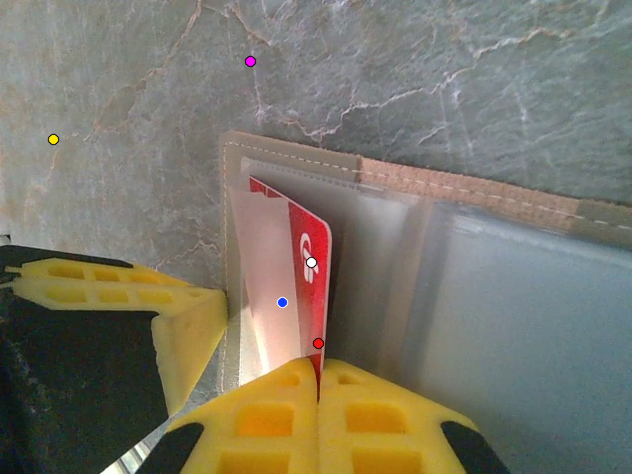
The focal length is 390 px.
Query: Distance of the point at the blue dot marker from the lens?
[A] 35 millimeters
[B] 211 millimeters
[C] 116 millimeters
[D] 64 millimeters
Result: C
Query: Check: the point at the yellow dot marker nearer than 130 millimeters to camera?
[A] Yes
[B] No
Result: B
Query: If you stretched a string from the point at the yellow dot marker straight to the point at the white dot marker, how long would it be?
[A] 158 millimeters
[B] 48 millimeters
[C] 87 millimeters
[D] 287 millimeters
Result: D
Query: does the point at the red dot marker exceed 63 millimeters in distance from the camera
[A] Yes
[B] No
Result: A
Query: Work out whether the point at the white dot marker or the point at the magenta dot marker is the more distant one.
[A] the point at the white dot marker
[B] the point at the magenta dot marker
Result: B
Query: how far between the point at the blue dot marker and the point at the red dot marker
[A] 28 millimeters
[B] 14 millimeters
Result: A
